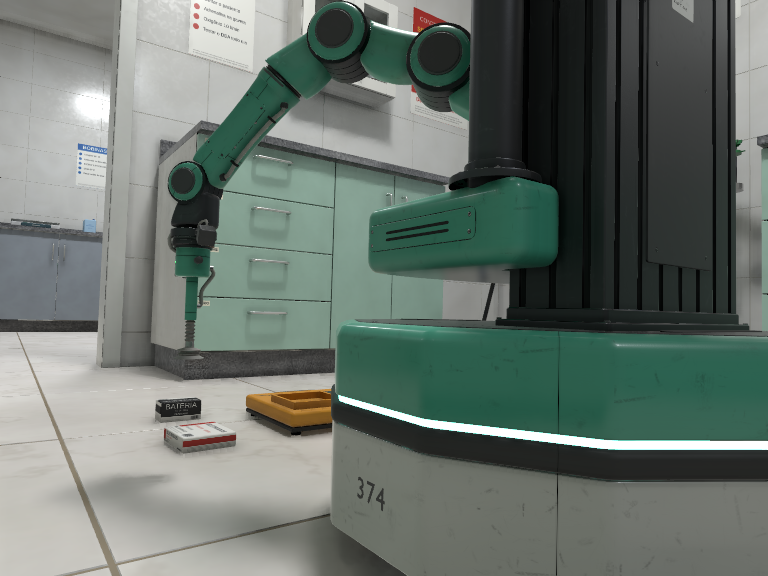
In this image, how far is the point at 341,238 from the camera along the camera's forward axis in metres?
2.158

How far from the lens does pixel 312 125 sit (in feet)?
8.972

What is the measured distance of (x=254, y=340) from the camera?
6.344ft

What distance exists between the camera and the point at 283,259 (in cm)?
200.7

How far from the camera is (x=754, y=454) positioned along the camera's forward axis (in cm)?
39.7

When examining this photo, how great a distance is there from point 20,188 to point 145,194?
11.872 feet

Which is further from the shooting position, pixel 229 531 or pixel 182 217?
pixel 182 217

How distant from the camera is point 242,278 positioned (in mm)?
1912

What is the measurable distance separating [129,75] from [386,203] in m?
1.200

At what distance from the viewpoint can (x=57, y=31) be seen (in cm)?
507.6

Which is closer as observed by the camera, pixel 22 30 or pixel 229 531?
pixel 229 531

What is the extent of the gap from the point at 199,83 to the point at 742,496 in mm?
2533

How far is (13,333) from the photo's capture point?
4.263 m

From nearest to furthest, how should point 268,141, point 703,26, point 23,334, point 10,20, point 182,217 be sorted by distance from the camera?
point 703,26
point 182,217
point 268,141
point 23,334
point 10,20

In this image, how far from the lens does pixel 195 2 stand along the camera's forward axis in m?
2.395

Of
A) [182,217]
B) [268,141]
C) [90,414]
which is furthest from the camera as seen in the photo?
[268,141]

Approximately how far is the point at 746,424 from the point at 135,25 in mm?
2569

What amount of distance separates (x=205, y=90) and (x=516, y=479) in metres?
2.441

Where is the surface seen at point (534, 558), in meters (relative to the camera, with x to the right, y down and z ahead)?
(0.115, 0.207, 0.405)

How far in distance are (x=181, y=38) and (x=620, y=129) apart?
2385mm

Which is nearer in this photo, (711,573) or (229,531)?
(711,573)

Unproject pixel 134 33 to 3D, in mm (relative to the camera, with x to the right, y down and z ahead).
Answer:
(-1052, -1073, 2235)

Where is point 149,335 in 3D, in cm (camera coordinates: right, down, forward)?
(-99.9, 20.2, 225.8)
